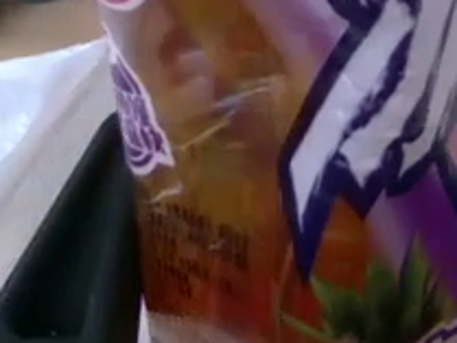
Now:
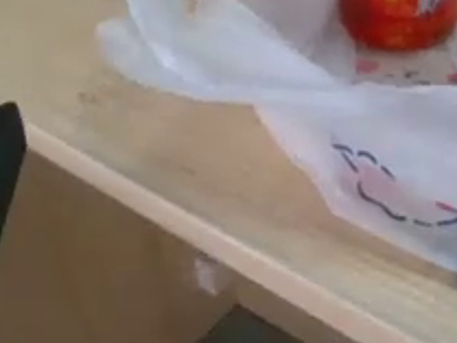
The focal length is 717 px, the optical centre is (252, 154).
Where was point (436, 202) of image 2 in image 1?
out of view
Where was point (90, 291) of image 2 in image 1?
out of view
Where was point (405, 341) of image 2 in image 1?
out of view
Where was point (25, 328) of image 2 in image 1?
out of view
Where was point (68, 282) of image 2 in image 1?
out of view
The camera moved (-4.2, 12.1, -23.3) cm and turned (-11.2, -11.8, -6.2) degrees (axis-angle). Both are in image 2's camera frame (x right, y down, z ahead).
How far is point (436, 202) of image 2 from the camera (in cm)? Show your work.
Same point in image 1: out of view, so can't triangulate
Depth ≈ 25.0 cm
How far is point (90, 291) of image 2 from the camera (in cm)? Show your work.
Same point in image 1: out of view, so can't triangulate
Depth ≈ 106.3 cm
